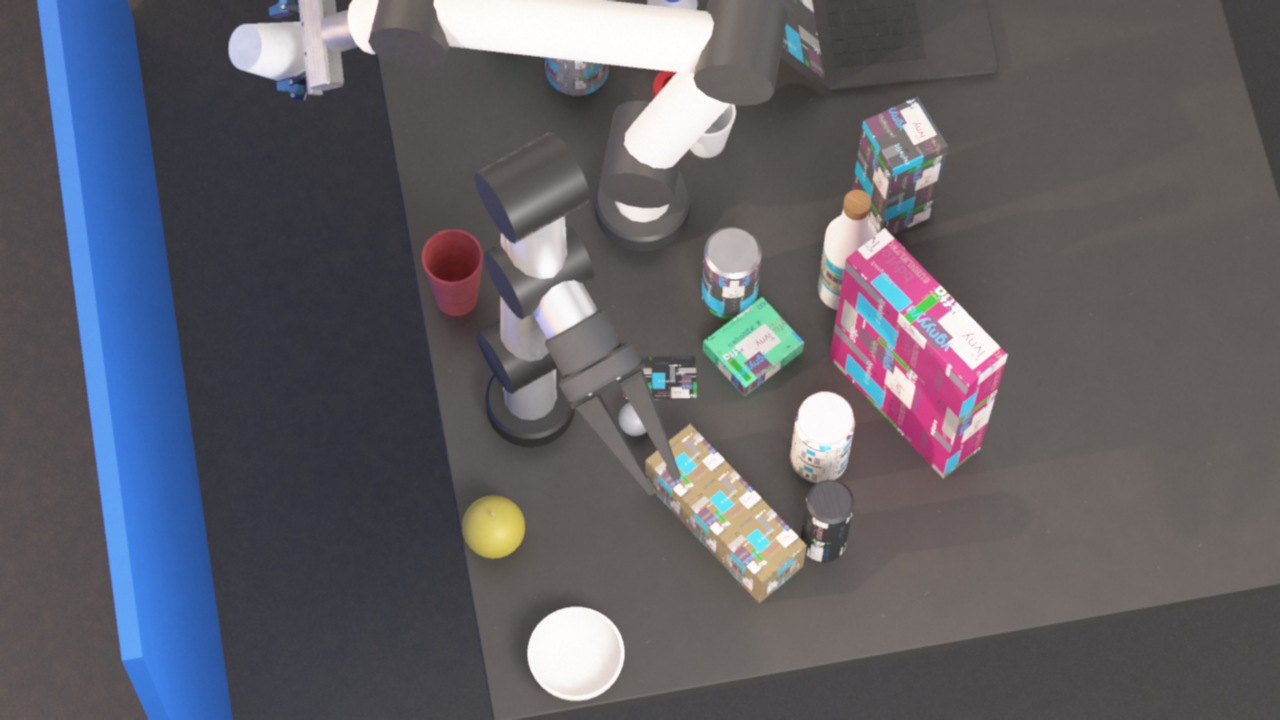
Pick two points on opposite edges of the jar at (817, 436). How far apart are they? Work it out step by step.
Physical size ≈ 6.4 cm
Edges: (794, 433), (851, 441)
Size in the image = √((851 − 794)² + (441 − 433)²) = 58 px
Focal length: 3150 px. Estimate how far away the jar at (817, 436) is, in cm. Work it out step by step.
Distance from the camera = focal length × physical size ÷ size in the image = 3150 × 6.4 ÷ 58 = 347.6 cm
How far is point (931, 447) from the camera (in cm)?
362.1
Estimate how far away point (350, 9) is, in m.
3.471
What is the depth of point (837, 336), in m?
3.643
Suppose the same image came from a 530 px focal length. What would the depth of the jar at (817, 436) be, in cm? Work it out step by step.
Distance from the camera = focal length × physical size ÷ size in the image = 530 × 6.4 ÷ 58 = 58.5 cm
